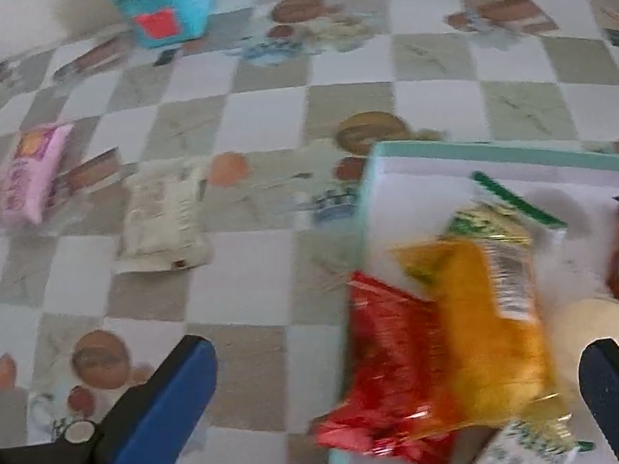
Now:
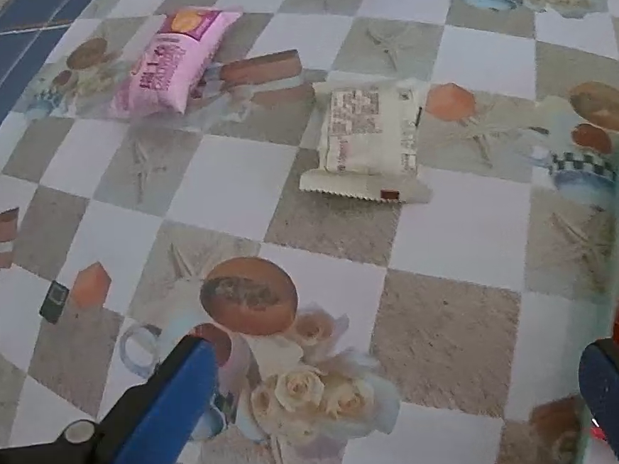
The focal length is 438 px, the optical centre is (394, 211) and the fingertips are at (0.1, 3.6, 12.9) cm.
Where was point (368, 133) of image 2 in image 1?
[156, 217]
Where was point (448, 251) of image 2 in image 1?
[228, 301]
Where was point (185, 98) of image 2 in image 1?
[40, 210]
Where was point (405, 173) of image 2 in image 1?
[185, 244]
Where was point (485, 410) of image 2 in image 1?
[270, 427]
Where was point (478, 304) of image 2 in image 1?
[254, 341]
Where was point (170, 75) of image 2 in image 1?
[24, 195]
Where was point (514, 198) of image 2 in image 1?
[279, 244]
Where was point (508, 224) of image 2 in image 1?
[274, 269]
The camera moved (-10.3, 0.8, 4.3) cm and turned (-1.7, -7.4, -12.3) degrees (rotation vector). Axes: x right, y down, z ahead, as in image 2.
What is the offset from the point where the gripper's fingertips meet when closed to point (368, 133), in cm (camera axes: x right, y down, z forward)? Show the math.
Same point in image 1: (156, 217)
Lens distortion: too large to triangulate
Depth ≈ 22.7 cm
Right of the camera = (x - centre x) * depth / focal length = (368 - 394) * 22.7 / 438 = -1.3 cm
Down from the camera = (y - centre y) * depth / focal length = (133 - 211) * 22.7 / 438 = -4.0 cm
From the fingertips = (right, down, depth) - fingertips = (-1.3, -4.0, 22.7) - (0.1, 3.6, 12.9) = (-1.4, -7.6, 9.8) cm
Would closing now pinch that exact spot? no
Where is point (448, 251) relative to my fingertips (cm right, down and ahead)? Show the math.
Same point in image 1: (228, 301)
Lens distortion: too large to triangulate
Depth ≈ 21.5 cm
Right of the camera = (x - centre x) * depth / focal length = (448 - 394) * 21.5 / 438 = 2.7 cm
Down from the camera = (y - centre y) * depth / focal length = (251 - 211) * 21.5 / 438 = 2.0 cm
From the fingertips = (right, down, depth) - fingertips = (2.7, 2.0, 21.5) - (0.1, 3.6, 12.9) = (2.6, -1.6, 8.6) cm
Would closing now pinch that exact spot? no
